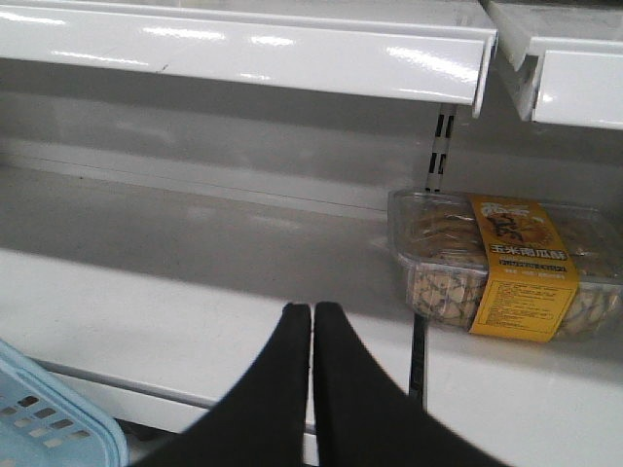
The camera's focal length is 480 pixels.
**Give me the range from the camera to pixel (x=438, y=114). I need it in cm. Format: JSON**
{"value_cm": 57.7}

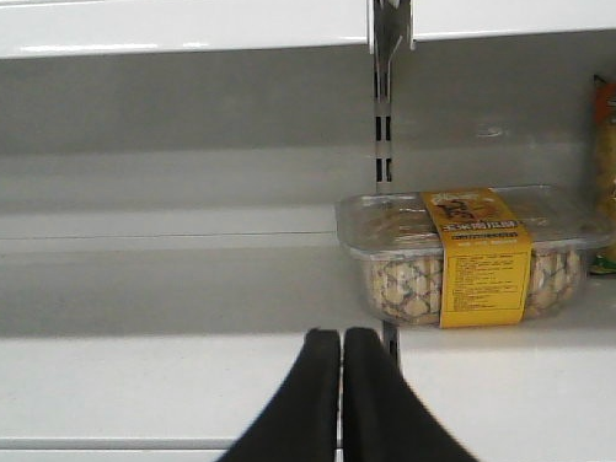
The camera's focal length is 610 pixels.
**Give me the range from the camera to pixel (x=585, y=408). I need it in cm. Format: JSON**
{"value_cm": 42.8}

